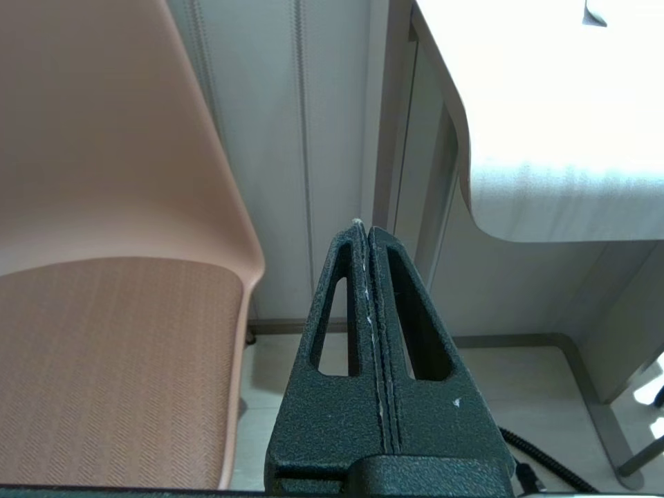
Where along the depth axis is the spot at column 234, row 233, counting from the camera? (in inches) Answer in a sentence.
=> The camera is separated from the spot at column 234, row 233 by 21.3 inches.
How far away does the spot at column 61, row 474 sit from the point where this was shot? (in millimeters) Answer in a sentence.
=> From the lens, the spot at column 61, row 474 is about 388 millimeters away.
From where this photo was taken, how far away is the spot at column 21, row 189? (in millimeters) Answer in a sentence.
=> The camera is separated from the spot at column 21, row 189 by 508 millimeters.
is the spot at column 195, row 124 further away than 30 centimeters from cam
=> yep
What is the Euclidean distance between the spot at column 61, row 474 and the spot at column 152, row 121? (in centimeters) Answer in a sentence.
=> A string stretched from the spot at column 61, row 474 to the spot at column 152, row 121 would measure 33.9 centimeters.
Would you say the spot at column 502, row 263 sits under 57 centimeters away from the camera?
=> nope
